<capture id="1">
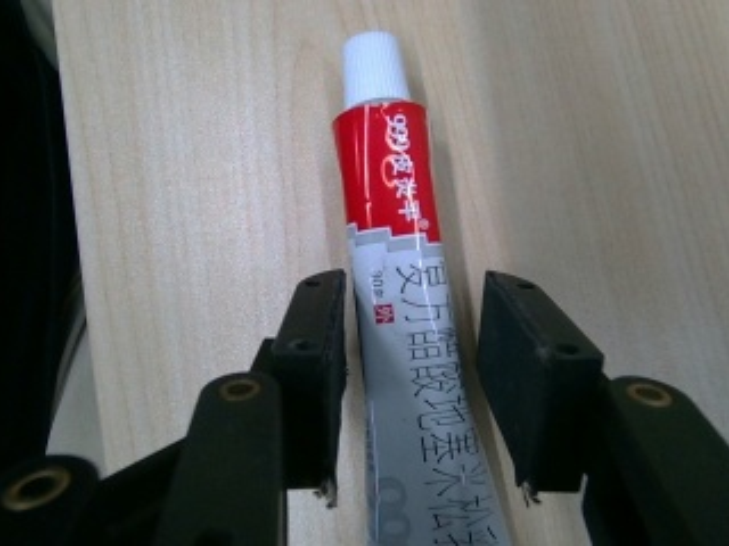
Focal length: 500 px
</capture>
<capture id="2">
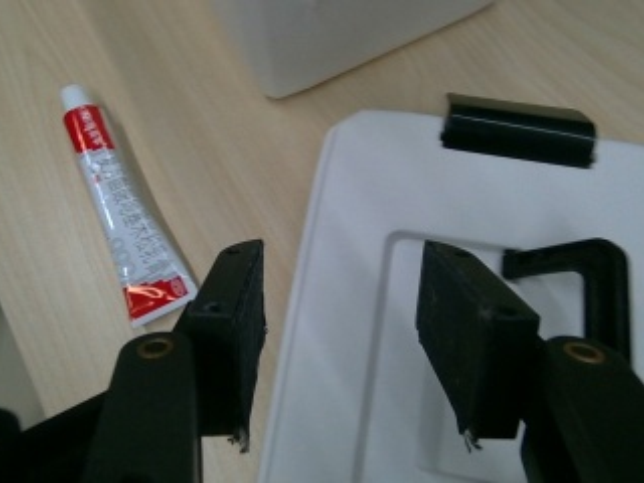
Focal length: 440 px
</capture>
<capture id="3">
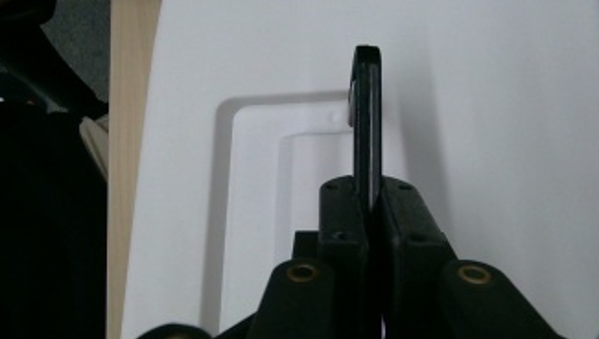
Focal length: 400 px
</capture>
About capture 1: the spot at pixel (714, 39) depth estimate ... 11.6 centimeters.
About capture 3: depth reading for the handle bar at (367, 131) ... 9.4 centimeters.
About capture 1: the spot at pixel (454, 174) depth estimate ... 11.9 centimeters.
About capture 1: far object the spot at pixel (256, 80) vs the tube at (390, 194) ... The spot at pixel (256, 80).
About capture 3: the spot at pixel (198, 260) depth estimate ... 14.4 centimeters.
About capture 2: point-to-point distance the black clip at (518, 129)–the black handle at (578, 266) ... 7.8 centimeters.
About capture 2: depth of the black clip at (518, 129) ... 20.3 centimeters.
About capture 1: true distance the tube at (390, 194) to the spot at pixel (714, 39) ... 8.8 centimeters.
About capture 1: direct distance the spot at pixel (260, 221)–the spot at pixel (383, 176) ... 3.8 centimeters.
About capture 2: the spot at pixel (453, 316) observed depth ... 8.7 centimeters.
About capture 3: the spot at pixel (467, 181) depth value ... 12.0 centimeters.
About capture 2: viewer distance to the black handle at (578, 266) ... 15.3 centimeters.
